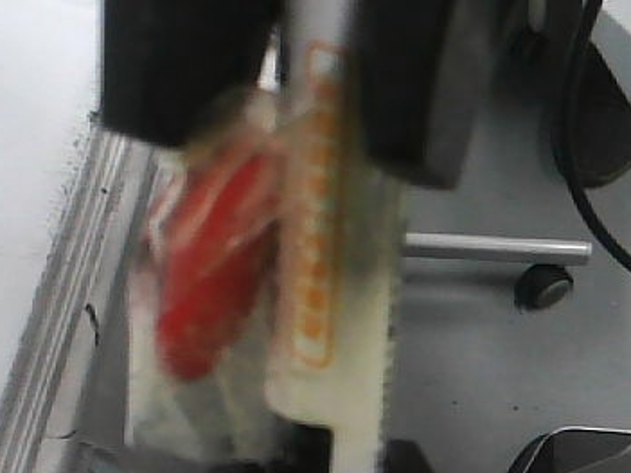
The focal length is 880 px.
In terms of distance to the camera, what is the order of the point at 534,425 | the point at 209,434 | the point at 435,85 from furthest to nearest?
the point at 534,425, the point at 209,434, the point at 435,85

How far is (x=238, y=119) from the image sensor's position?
84mm

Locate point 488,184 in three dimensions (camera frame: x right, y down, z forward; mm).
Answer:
(249, -75, 1276)

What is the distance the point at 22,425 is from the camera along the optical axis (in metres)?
0.212

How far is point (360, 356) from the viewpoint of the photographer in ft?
0.281

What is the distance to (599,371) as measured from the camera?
3.607 ft

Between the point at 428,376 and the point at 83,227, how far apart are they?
91.8 centimetres

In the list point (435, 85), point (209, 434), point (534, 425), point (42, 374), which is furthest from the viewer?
point (534, 425)

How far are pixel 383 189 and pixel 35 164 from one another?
0.577 feet

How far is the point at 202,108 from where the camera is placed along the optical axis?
3.23 inches

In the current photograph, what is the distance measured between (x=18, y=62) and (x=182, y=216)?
7.01 inches

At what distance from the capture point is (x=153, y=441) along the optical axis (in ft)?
0.325

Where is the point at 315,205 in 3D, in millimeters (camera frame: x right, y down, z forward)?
(0, -3, 81)

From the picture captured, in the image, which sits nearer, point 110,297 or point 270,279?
point 270,279

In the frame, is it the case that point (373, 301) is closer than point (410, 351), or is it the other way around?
point (373, 301)

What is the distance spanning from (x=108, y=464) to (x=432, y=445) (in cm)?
89.4

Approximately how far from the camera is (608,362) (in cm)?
110.6

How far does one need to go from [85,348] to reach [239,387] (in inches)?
5.64

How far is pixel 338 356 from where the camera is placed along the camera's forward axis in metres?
0.085

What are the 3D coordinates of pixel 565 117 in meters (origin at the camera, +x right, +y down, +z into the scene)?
(0.104, -0.049, 0.371)

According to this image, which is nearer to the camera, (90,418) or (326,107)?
(326,107)

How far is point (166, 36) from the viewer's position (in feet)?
0.251

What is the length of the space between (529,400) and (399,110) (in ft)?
3.498
